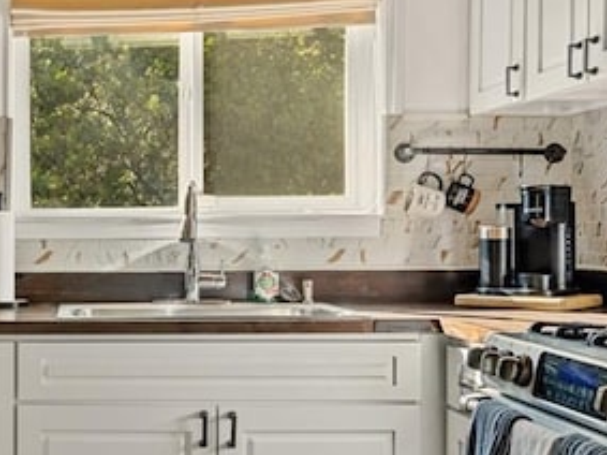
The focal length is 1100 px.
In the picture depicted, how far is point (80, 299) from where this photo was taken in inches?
131

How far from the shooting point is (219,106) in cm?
346

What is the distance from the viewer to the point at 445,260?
11.2 feet

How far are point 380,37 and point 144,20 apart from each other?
73 centimetres

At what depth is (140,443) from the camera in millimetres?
2756

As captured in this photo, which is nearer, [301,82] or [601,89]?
[601,89]

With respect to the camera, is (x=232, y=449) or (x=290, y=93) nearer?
(x=232, y=449)

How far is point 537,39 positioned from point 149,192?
1.28 m

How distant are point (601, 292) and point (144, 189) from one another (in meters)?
1.42

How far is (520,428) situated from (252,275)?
57.5 inches

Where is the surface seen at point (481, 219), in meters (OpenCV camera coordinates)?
(0.55, -0.02, 3.43)

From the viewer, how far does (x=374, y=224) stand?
134 inches

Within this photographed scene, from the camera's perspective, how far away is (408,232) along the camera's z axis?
341 cm

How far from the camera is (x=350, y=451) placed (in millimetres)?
2777

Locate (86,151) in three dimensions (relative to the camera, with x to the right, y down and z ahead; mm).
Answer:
(-681, -240, 3427)

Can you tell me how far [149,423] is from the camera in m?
2.76

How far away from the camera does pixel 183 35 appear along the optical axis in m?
3.44

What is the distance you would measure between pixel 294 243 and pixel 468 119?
0.66 metres

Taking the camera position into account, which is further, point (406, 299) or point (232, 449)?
point (406, 299)

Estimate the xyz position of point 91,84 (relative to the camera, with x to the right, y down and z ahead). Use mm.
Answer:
(-670, -450, 3436)

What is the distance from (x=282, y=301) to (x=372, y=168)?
0.51 m
